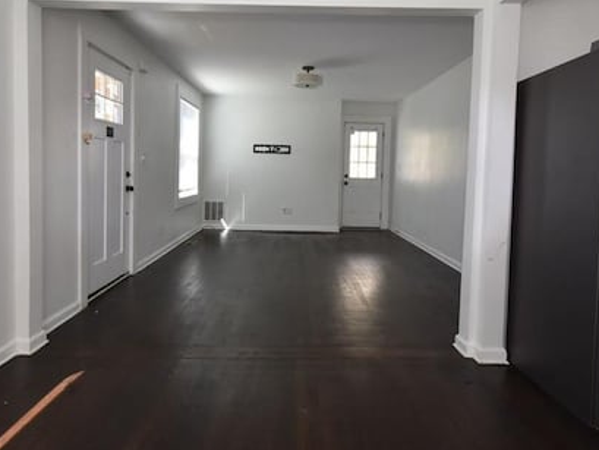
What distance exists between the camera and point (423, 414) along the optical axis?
2051 millimetres

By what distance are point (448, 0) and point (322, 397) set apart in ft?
8.07

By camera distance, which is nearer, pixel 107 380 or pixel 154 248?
pixel 107 380

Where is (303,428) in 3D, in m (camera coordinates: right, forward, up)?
(0.01, 1.89, -0.94)

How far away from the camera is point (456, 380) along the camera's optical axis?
2382 mm

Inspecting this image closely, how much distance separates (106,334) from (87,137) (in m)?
1.56

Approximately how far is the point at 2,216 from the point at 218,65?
133 inches

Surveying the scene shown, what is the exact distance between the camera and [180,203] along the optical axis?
19.1 feet

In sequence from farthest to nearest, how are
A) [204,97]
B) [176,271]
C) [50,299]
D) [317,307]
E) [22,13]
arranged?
[204,97] → [176,271] → [317,307] → [50,299] → [22,13]

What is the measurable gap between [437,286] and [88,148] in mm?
3606

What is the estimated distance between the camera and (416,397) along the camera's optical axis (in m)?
2.18

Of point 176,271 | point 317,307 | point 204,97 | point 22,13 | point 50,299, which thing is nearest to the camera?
point 22,13

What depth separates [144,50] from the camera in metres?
4.07

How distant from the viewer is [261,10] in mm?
2379

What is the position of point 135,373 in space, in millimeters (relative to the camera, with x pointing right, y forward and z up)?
(-961, 2292, -851)

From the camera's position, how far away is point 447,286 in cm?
419

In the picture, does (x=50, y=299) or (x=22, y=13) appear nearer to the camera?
(x=22, y=13)

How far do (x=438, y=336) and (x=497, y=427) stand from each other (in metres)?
0.98

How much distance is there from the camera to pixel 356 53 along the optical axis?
4280 mm

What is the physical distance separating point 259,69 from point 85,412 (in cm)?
438

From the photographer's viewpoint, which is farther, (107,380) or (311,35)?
(311,35)

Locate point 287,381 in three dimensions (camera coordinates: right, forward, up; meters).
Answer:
(-0.07, 2.27, -0.88)

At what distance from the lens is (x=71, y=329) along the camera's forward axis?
2.82 m
